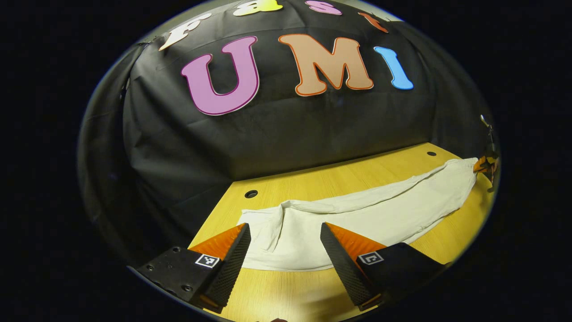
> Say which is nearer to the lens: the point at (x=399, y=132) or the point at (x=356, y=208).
the point at (x=356, y=208)
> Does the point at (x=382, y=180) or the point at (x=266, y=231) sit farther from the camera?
the point at (x=382, y=180)
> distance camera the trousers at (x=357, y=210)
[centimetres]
roughly 29.1 centimetres
